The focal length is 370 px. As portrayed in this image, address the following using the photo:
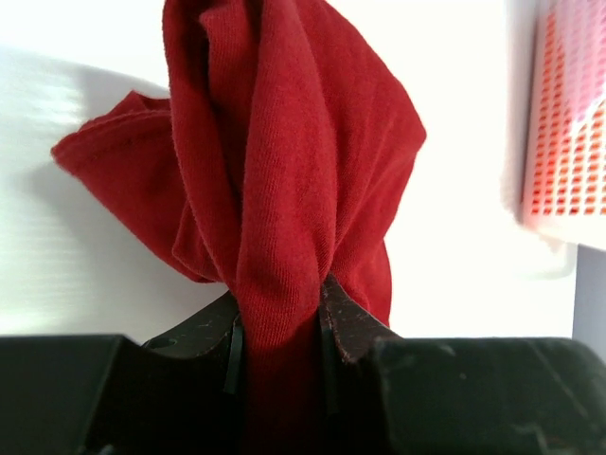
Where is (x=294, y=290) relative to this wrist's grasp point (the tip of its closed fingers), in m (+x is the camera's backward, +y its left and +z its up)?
(0.062, -0.003, 0.003)

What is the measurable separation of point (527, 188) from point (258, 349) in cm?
43.9

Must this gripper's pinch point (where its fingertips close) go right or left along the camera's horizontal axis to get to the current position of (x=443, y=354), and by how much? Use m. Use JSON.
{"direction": "right", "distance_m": 0.018}

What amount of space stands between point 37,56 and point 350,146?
5.16 inches

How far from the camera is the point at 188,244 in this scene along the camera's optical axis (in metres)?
0.128

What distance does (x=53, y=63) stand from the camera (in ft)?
0.491

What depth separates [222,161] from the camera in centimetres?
9.8

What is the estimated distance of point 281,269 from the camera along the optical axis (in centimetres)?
8.6

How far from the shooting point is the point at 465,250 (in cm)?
36.0

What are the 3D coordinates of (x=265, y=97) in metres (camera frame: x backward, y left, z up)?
(-0.087, 0.009, 0.032)

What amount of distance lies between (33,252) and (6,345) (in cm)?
14.3

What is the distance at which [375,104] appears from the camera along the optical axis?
14.3cm

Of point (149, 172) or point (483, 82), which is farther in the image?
point (483, 82)

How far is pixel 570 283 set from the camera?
1.829ft

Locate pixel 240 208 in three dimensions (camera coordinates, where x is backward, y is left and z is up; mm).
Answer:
(-99, 17, 7)

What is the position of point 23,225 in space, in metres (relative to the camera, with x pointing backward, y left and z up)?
(-0.146, 0.113, 0.003)

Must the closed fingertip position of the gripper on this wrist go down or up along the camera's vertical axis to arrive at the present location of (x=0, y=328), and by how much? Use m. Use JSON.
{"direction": "down", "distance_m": 0.021}

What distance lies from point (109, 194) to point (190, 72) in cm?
7.5

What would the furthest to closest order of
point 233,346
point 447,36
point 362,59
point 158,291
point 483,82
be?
point 483,82 → point 447,36 → point 158,291 → point 362,59 → point 233,346

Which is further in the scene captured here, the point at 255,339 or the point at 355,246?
the point at 355,246

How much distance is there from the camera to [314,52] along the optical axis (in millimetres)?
115

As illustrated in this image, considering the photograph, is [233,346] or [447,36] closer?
[233,346]

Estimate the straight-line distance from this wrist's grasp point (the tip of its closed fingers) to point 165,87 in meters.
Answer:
0.110

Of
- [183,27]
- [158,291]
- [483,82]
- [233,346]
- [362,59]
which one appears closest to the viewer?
[233,346]

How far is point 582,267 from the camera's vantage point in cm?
59.1

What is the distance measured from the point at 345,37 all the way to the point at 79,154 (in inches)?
4.31

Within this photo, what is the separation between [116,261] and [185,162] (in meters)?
0.096
